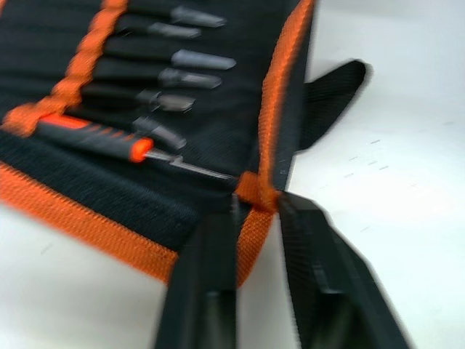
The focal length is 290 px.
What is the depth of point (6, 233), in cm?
11.1
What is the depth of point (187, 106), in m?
0.120
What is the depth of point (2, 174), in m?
0.105
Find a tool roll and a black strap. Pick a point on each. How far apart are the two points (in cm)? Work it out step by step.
Tool roll: at (149, 112), depth ≈ 11.9 cm
Black strap: at (330, 94), depth ≈ 12.0 cm
Gap across the image ≈ 7.6 cm
Depth gap = 12.0 − 11.9 = 0.1 cm
Total distance = √(gap across the image² + depth gap²) = √(7.6² + 0.1²) = 7.6 cm
